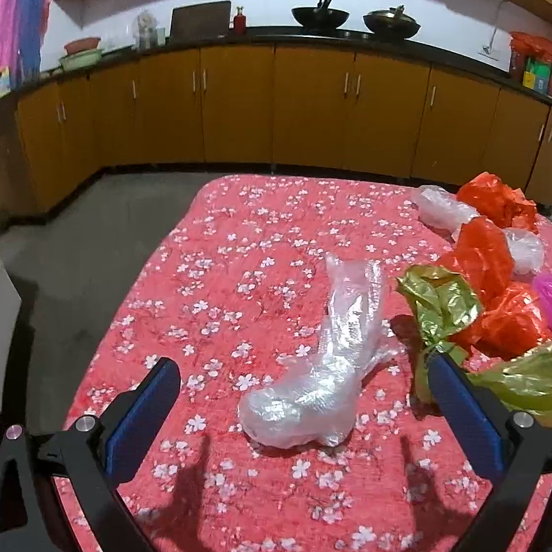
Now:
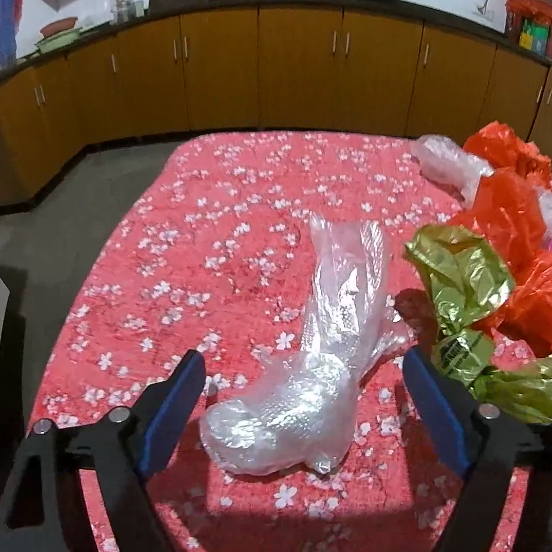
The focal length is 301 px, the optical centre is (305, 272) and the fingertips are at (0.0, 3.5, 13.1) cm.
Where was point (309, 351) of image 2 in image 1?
[324, 353]
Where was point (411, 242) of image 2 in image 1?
[401, 278]
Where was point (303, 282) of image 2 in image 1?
[318, 307]
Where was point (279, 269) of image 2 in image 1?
[298, 296]
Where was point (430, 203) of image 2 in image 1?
[425, 245]
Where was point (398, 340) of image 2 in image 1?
[392, 352]
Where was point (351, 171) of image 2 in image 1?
[359, 216]
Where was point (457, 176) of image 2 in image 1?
[449, 221]
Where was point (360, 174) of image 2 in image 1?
[366, 218]
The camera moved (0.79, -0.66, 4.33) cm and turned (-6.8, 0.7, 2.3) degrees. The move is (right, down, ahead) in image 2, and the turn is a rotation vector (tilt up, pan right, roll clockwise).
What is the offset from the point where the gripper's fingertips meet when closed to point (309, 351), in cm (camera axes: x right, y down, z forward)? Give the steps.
In image 1: (324, 353)
Lens distortion: small
Corrected for the turn = (324, 353) rotated by (6.8, -0.7, -2.3) degrees = (322, 315)
Shift in y = 315 − 351 = -36 px
Pixels from centre = 315 − 272 = 43 px
Depth = (focal length × move down − pixels from centre × move ahead) ÷ shift = (301 × (-0.66) − 43 × 4.33) ÷ (-36) = (-198.66 − 186.19) ÷ (-36) = -384.85 ÷ (-36) = 10.7 cm
Right of the camera = (x − centre x) × depth ÷ focal length = (309 − 305) × 10.7 ÷ 301 = 0.1 cm
Down from the camera = (y − centre y) × depth ÷ focal length = (351 − 272) × 10.7 ÷ 301 = 2.8 cm
Offset = (right, down, depth) − fingertips = (0.1, 2.8, 10.7) − (0.0, 3.5, 13.1) = (0.1, -0.7, -2.4) cm
Between the fingers? maybe
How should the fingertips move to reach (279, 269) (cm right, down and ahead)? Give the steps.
In image 1: (298, 296)
Lens distortion: small
Corrected for the turn = (298, 296) rotated by (6.8, -0.7, -2.3) degrees = (295, 261)
Shift in x = 295 − 279 = 16 px
Pixels from centre = 295 − 305 = -10 px
Depth = (focal length × move right − pixels from centre × move ahead) ÷ shift = (301 × 0.79 − (-10) × 4.33) ÷ 16 = (237.79 − (-43.3)) ÷ 16 = 281.09 ÷ 16 = 17.6 cm
Right of the camera = (x − centre x) × depth ÷ focal length = (279 − 305) × 17.6 ÷ 301 = -1.5 cm
Down from the camera = (y − centre y) × depth ÷ focal length = (269 − 272) × 17.6 ÷ 301 = -0.2 cm
Offset = (right, down, depth) − fingertips = (-1.5, -0.2, 17.6) − (0.0, 3.5, 13.1) = (-1.5, -3.7, 4.5) cm
Between the fingers? no
